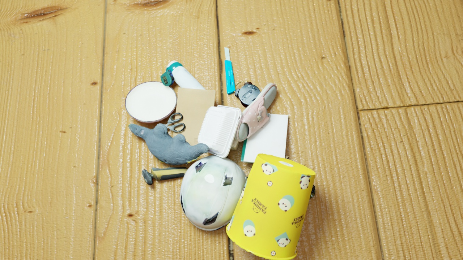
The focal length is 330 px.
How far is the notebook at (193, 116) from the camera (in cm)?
121.5
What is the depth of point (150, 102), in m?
1.236
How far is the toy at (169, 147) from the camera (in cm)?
117.7
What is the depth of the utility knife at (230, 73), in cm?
129.8
